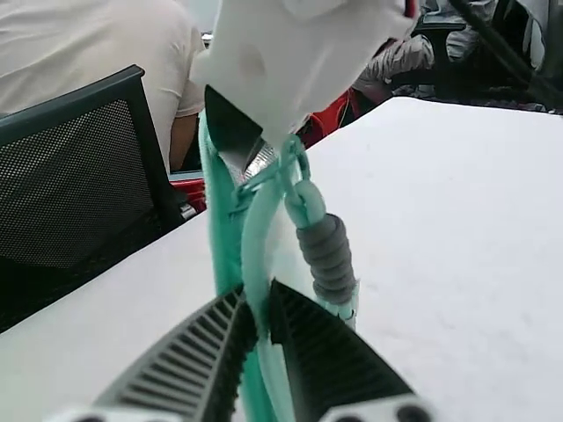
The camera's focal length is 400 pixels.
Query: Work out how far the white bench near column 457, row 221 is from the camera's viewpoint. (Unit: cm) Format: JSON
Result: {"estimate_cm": 38.6}
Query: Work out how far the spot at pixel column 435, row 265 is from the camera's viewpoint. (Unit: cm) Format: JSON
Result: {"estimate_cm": 34.7}
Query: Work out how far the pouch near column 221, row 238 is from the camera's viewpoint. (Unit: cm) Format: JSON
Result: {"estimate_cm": 13.3}
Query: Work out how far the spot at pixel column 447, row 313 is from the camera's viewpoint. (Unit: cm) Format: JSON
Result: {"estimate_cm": 30.6}
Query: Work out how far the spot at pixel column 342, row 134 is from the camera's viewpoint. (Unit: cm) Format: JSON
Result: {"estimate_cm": 60.7}
